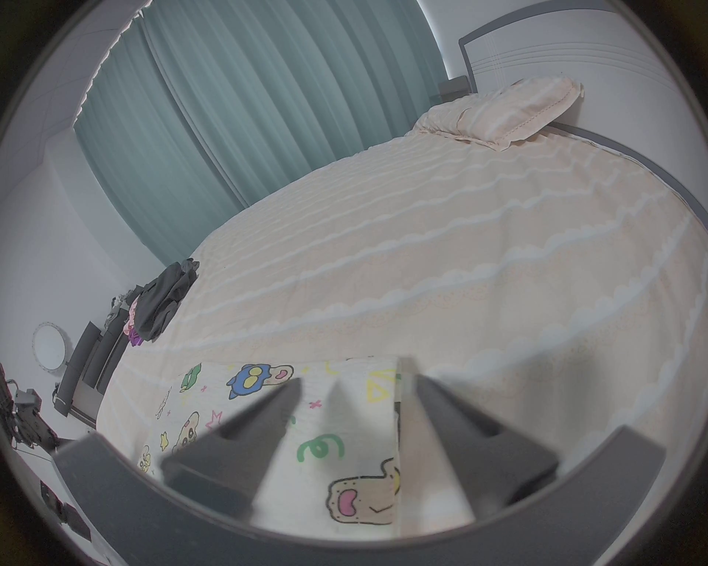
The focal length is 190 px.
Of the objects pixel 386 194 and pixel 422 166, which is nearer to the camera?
pixel 386 194

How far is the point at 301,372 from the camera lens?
0.13m

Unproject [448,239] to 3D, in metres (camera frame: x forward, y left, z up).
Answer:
(0.188, -0.101, 0.047)

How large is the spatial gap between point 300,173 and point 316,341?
1410mm

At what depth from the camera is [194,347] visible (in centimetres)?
25.0

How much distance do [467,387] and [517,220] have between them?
0.18 m

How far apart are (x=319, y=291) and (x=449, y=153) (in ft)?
1.49

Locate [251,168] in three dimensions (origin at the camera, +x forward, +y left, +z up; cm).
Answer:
(118.5, 75.7, 85.3)

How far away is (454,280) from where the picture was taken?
0.15 meters

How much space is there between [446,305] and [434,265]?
4.7cm

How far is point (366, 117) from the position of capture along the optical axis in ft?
3.24

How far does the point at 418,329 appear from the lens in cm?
13.7

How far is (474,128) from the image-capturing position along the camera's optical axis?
0.36 meters

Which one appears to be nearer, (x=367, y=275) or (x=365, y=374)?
(x=365, y=374)

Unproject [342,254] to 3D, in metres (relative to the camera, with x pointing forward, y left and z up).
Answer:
(0.247, 0.014, 0.038)

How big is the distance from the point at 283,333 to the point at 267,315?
4.7 cm

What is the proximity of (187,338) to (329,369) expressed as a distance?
0.34 m

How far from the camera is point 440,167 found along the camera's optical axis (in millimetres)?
332

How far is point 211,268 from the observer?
514mm

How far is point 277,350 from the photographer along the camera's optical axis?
0.585 feet

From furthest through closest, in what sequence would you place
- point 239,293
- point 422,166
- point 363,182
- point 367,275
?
point 363,182
point 422,166
point 239,293
point 367,275

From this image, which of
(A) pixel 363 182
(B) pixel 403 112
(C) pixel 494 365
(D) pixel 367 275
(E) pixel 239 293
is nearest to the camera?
(C) pixel 494 365

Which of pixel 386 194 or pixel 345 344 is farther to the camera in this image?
pixel 386 194
